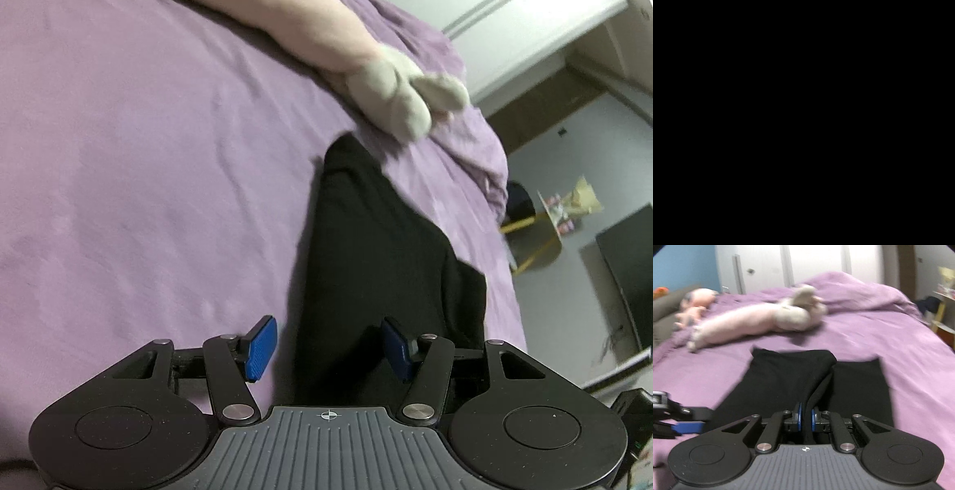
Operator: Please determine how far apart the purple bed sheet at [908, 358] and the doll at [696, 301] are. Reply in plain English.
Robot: I'd say 1308 mm.
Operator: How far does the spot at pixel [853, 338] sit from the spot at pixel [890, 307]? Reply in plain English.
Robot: 488 mm or so.
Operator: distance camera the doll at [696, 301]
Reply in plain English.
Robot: 745 mm, roughly.
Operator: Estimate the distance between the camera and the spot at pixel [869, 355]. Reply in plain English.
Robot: I'd estimate 306 mm.
